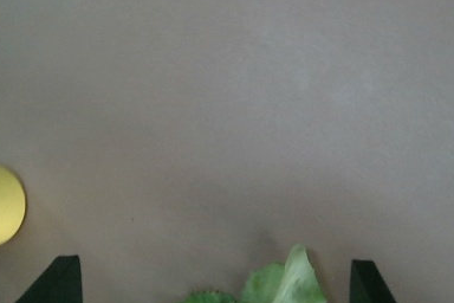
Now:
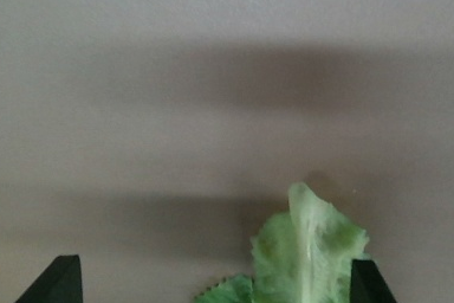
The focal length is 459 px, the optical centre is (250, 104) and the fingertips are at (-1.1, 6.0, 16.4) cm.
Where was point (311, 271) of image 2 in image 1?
out of view
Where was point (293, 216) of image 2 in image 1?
[287, 263]
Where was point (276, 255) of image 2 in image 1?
[261, 290]
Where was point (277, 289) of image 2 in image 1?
out of view
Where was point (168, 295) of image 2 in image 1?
[175, 281]
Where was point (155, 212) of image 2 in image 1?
[199, 219]
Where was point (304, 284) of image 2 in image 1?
out of view
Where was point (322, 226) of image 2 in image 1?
[301, 281]
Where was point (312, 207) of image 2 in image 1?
[301, 264]
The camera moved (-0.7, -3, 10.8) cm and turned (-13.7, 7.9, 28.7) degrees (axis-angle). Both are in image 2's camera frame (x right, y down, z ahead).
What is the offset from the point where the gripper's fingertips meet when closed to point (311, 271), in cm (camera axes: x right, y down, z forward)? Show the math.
In image 1: out of view, so can't triangulate
Depth ~ 20.6 cm
Right of the camera = (x - centre x) * depth / focal length = (311 - 250) * 20.6 / 459 = 2.7 cm
Down from the camera = (y - centre y) * depth / focal length = (271 - 104) * 20.6 / 459 = 7.5 cm
From the fingertips = (right, down, depth) - fingertips = (2.7, 7.5, 20.6) - (-1.1, 6.0, 16.4) = (3.8, 1.5, 4.2) cm
Between the fingers? no
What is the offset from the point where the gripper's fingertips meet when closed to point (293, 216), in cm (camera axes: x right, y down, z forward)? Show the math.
In image 1: (287, 263)
Lens distortion: small
Corrected for the turn = (287, 263) rotated by (13.7, -7.9, -28.7) degrees = (267, 131)
Disparity in y = 131 - 216 = -85 px
Pixels from centre = 131 - 104 = 27 px
Depth = (focal length * move down - pixels from centre * move ahead) / disparity = (459 * (-3) - 27 * 10.8) / (-85) = (-1377 - 291.6) / (-85) = -1668.6 / (-85) = 19.6 cm
Right of the camera = (x - centre x) * depth / focal length = (293 - 250) * 19.6 / 459 = 1.8 cm
Down from the camera = (y - centre y) * depth / focal length = (216 - 104) * 19.6 / 459 = 4.8 cm
From the fingertips = (right, down, depth) - fingertips = (1.8, 4.8, 19.6) - (-1.1, 6.0, 16.4) = (2.9, -1.2, 3.2) cm
Between the fingers? no
